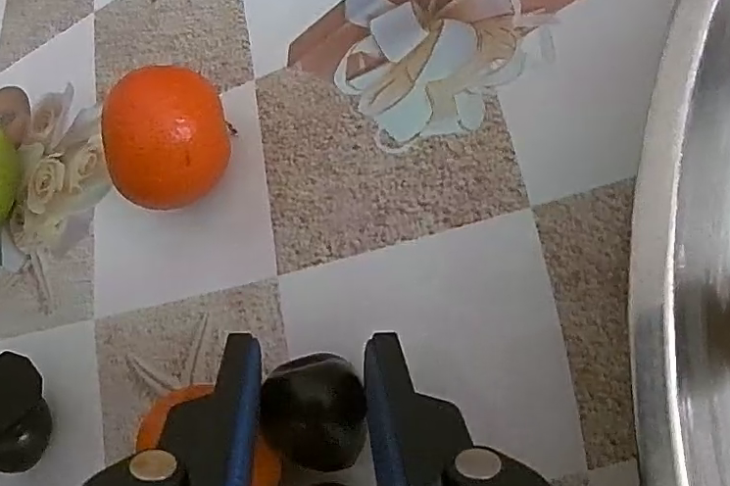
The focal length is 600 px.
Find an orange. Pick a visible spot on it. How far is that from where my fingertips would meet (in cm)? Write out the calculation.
Where the fingertips would meet: at (309, 363), depth: about 12.9 cm
Orange: at (163, 122), depth: about 14.6 cm
Forward = object depth - fingertip depth = 14.6 - 12.9 = 1.7 cm
Right of the fingertips: about -3.6 cm
Down from the fingertips: about -5.5 cm
Total distance = sqrt(forward^2 + right^2 + down^2) = sqrt(1.7^2 + (-3.6)^2 + (-5.5)^2) = 6.8 cm
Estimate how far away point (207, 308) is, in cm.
16.3
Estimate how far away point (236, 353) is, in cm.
11.1
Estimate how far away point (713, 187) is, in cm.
9.9
